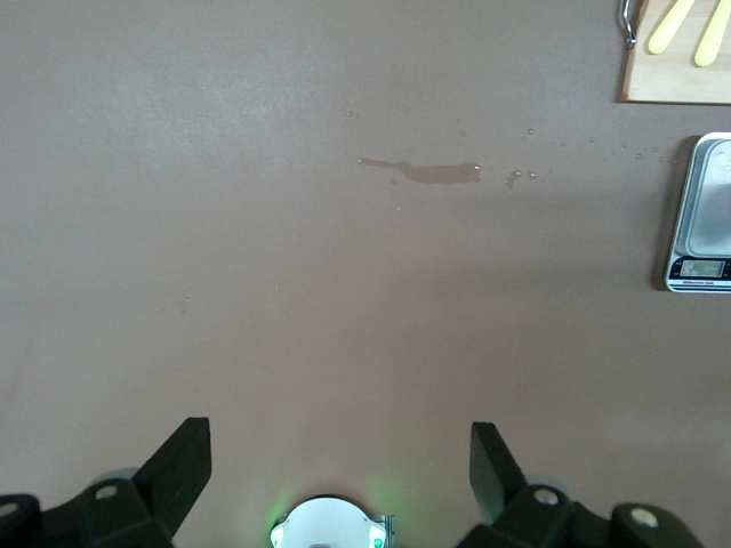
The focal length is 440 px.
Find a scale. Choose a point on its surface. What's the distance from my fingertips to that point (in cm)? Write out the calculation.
Where the fingertips would meet: at (341, 446), depth ≈ 16.4 cm
Scale: at (699, 263), depth ≈ 57.4 cm
Forward = object depth - fingertip depth = 57.4 - 16.4 = 41.0 cm
Right of the fingertips ≈ 44.3 cm
Down from the fingertips ≈ -8.3 cm
Total distance = sqrt(forward^2 + right^2 + down^2) = sqrt(41.0^2 + 44.3^2 + (-8.3)^2) = 60.9 cm
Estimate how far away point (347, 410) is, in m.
0.669
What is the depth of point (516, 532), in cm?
9.5
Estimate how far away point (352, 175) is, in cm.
57.0
